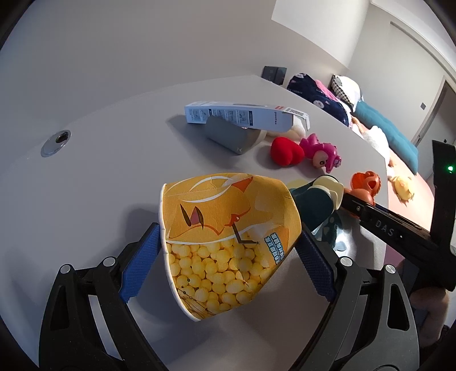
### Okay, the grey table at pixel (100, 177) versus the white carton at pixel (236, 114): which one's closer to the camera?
the grey table

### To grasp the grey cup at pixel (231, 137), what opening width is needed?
0.030 m

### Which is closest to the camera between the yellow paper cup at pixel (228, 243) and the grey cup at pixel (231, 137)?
the yellow paper cup

